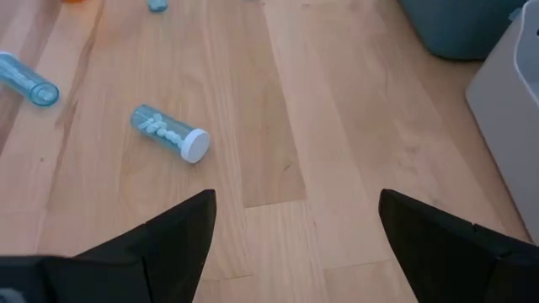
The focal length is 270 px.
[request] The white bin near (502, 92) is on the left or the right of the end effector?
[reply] Right.
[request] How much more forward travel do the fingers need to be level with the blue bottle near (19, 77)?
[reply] Roughly 14.3cm.
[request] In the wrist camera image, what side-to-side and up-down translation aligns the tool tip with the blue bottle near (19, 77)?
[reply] 22.5cm left, 3.5cm up.
